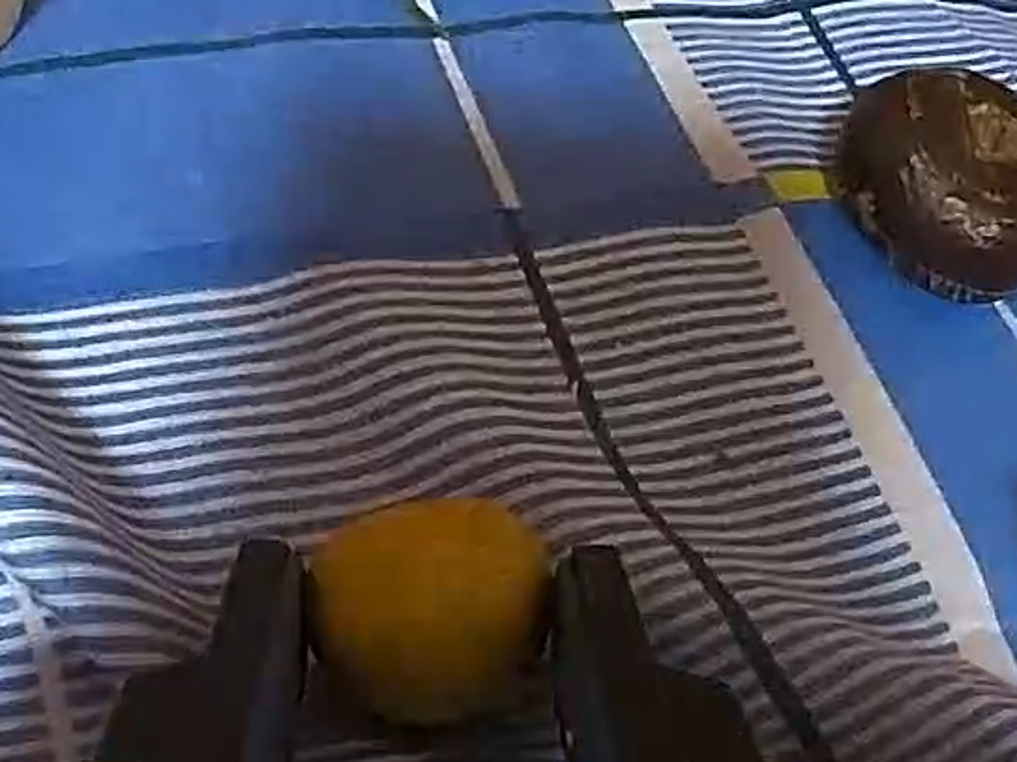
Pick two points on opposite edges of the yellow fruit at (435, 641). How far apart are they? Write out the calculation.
Actual size: about 2.5 cm
Edge pixels: (422, 498), (444, 729)
Size in pixels = sqrt((444 - 422)^2 + (729 - 498)^2) = 232 px
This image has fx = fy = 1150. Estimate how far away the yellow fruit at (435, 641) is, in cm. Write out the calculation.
Depth = focal length * actual size / size in pixels = 1150 * 2.5 / 232 = 12.4 cm
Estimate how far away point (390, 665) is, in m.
0.11
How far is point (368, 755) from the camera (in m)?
0.12
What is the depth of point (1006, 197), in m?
0.17
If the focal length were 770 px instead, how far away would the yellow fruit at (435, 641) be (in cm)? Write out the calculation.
Depth = focal length * actual size / size in pixels = 770 * 2.5 / 232 = 8.3 cm
